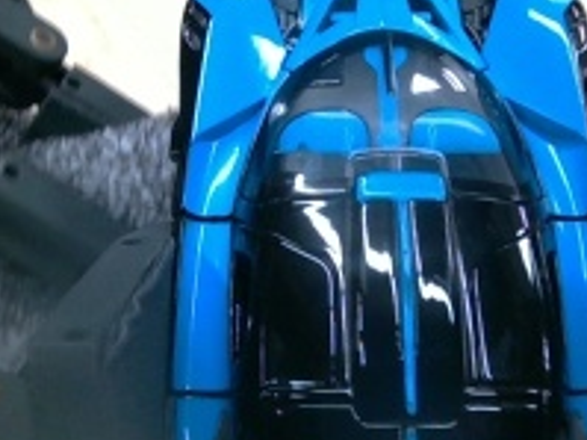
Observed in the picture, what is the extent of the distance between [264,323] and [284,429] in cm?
1.3

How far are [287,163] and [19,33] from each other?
7.4cm

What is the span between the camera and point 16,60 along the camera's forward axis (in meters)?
0.130

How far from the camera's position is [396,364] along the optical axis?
0.076 m

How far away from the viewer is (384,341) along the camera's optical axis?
7.7 centimetres

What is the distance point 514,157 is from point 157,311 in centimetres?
4.9

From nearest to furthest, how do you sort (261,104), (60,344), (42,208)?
(60,344) → (261,104) → (42,208)

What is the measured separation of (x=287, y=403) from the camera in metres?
0.079

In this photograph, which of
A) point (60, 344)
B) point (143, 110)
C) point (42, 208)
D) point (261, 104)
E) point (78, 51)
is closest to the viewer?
point (60, 344)

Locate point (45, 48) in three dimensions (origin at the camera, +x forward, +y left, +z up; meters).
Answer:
(0.131, 0.049, 0.034)

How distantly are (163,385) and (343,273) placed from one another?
0.026m

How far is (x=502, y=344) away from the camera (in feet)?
0.254

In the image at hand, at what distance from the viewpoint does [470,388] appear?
0.076 meters

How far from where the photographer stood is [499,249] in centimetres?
7.9

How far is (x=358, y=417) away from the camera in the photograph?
0.251ft

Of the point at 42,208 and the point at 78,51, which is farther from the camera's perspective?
the point at 78,51

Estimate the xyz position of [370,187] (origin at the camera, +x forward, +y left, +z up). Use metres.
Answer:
(0.081, -0.010, 0.004)

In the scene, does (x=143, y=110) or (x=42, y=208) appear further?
(x=143, y=110)

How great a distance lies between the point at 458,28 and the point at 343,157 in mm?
26

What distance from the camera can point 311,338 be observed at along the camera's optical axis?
7.9 centimetres

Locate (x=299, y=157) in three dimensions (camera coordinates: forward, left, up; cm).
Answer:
(8.5, -0.1, 0.8)

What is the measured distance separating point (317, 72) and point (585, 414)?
0.057 m

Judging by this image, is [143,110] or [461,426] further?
[143,110]
